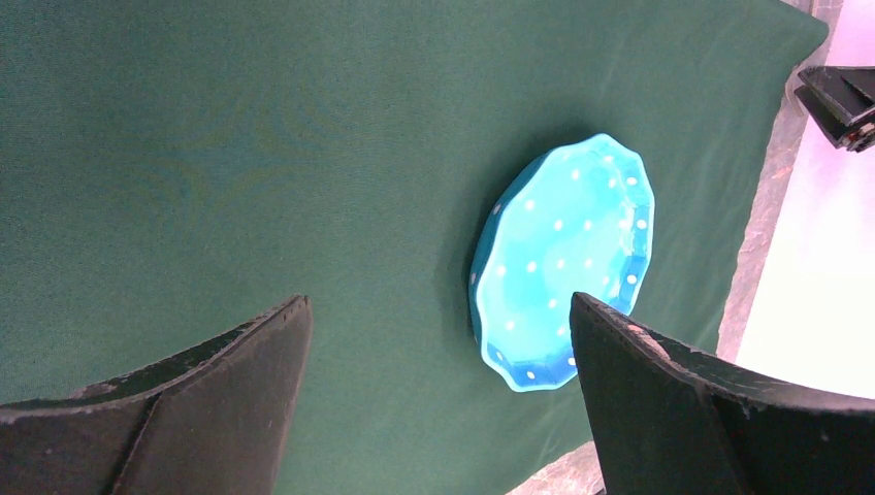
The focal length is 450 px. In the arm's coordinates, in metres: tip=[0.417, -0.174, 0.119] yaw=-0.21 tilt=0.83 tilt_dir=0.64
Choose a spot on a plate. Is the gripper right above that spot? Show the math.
Plate: at (566, 237)
Going straight down, the gripper lands at: (323, 239)
Offset right in the image: about 0.187 m
Offset up in the image: about -0.030 m
Image right, in the arm's axes = (cos(yaw), sin(yaw)) = (cos(-0.21), sin(-0.21)) = (0.978, -0.208)
Image up, in the arm's axes = (-sin(yaw), cos(yaw)) = (0.208, 0.978)
Move = offset right * image right + offset up * image up = 0.187 * (0.978, -0.208) + (-0.030) * (0.208, 0.978) = (0.177, -0.068) m
Goal = tip + move = (0.417, -0.174) + (0.177, -0.068) = (0.594, -0.242) m
Length of the move = sqrt(0.177^2 + (-0.068)^2) = 0.190 m
Lined up (within 0.02 m)? 0.190 >= 0.02, so no
